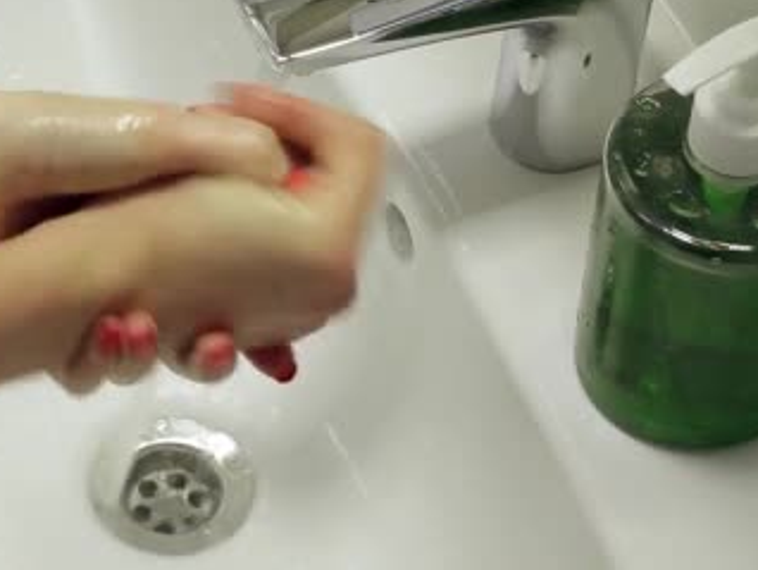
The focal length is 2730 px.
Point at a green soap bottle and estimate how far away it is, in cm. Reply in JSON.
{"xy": [713, 246], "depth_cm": 84.1}
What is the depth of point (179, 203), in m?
0.883
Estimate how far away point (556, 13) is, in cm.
91.4
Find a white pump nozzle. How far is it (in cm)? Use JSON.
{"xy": [737, 98], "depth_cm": 82.6}
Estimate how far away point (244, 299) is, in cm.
88.6
